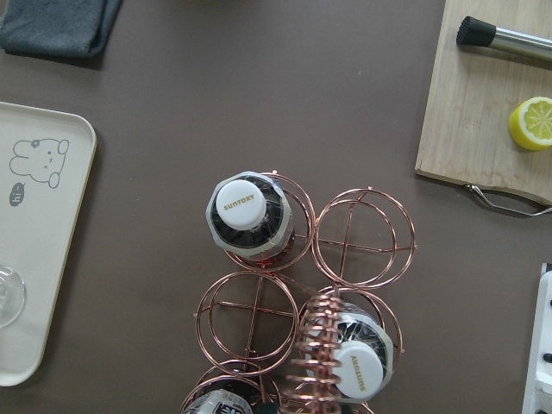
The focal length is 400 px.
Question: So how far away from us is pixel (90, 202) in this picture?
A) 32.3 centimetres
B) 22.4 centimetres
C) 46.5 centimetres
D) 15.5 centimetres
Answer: C

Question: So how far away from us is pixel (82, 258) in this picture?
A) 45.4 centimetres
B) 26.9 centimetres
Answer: A

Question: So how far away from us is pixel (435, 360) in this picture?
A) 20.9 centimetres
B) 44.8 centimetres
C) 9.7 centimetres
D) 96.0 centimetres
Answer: B

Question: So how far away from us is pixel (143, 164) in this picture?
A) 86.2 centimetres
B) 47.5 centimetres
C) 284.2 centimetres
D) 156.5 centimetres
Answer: B

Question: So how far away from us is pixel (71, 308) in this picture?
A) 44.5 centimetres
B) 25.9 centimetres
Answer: A

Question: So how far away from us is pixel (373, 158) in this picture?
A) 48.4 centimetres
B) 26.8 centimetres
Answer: A

